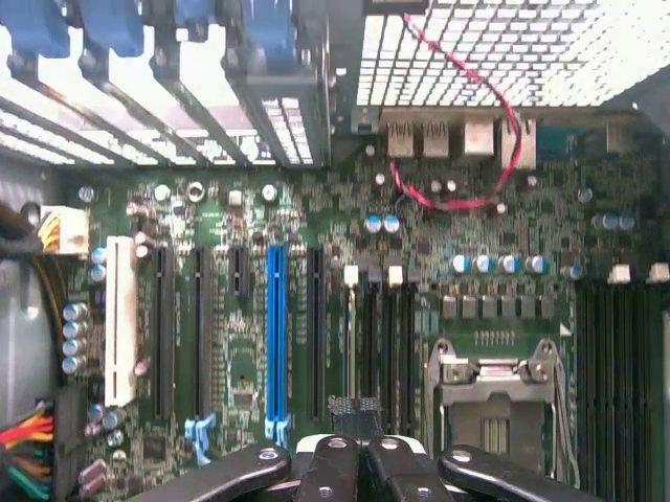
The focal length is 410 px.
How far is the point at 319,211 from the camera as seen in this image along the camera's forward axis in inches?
8.87

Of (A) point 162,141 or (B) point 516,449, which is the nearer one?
(A) point 162,141

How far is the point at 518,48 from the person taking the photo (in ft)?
0.450

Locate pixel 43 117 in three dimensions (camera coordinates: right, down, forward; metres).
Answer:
(-0.106, -0.051, 0.149)

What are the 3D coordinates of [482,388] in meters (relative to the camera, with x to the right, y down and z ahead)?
(0.077, 0.069, 0.214)

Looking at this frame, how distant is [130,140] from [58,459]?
0.159 metres

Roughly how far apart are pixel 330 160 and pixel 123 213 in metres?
0.118

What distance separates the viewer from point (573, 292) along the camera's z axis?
223 millimetres

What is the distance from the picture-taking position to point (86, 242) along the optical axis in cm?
22.2

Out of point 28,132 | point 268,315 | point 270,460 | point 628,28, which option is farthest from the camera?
point 268,315

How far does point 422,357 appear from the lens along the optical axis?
8.74 inches

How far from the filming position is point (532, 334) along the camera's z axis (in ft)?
0.730

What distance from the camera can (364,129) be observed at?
20.1cm

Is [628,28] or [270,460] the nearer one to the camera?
[270,460]

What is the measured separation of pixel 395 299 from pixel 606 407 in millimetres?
128

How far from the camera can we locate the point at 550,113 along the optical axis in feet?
0.635

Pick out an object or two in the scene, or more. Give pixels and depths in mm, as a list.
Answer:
- motherboard (315, 314): 219 mm
- perforated panel (491, 51): 139 mm

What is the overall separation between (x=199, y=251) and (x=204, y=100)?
0.100 metres
